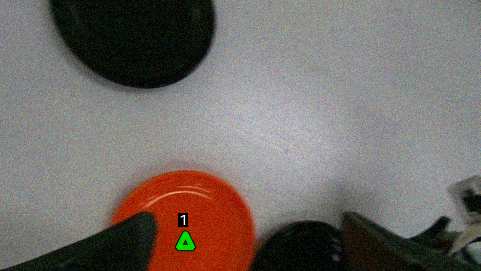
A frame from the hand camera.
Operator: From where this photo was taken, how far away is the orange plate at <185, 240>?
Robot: roughly 0.342 m
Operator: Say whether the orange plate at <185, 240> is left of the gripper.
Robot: yes
